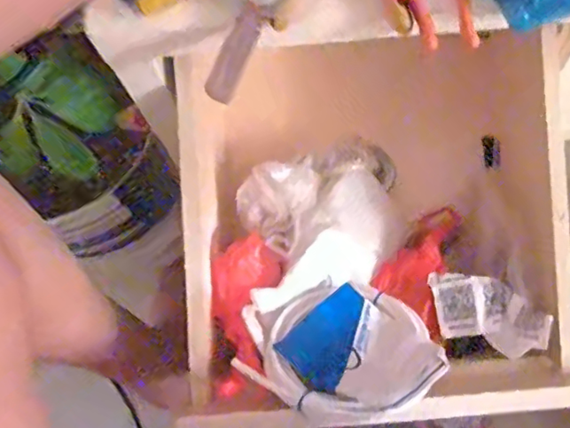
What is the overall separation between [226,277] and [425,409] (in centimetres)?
23.0

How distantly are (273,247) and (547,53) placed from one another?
0.345 m

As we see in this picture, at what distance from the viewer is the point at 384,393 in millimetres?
460

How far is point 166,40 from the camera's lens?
500 mm

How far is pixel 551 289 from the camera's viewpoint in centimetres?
49.4

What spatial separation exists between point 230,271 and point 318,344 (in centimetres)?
12.0

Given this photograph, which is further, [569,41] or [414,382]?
[569,41]

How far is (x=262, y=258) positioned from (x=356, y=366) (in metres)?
0.146

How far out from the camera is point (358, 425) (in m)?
0.447

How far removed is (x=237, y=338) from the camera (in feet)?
1.755

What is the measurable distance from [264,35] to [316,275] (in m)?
0.234

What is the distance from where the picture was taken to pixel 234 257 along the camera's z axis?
57.4 cm

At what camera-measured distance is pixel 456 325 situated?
532mm

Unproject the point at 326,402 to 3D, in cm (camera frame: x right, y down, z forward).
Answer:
(3.5, 15.8, 46.7)

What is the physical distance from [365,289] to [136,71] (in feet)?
0.955

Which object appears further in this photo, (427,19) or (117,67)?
(117,67)

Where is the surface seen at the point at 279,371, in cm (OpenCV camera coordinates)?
(-0.4, 14.0, 50.1)

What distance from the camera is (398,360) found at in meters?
0.485

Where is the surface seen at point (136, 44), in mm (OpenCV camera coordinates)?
(-121, -139, 495)

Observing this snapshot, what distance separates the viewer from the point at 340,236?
1.900 ft
